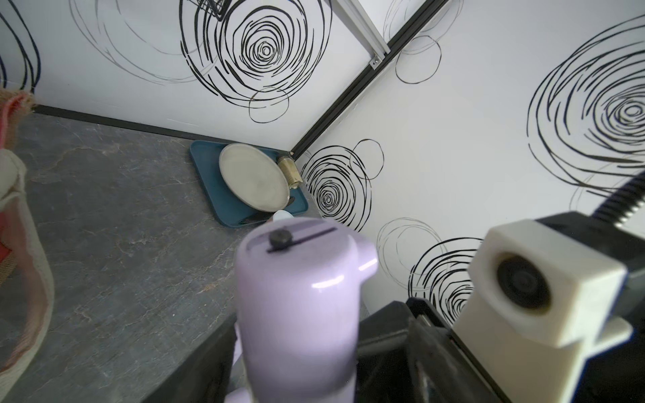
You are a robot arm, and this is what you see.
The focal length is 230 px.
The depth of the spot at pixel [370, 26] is 519 mm.
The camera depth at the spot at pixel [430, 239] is 623 mm.
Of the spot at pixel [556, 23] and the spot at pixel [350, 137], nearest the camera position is the spot at pixel [556, 23].
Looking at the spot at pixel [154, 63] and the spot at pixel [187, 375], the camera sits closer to the spot at pixel [187, 375].
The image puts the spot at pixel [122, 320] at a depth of 296 mm.
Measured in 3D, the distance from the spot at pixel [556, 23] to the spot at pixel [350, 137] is 499 mm.
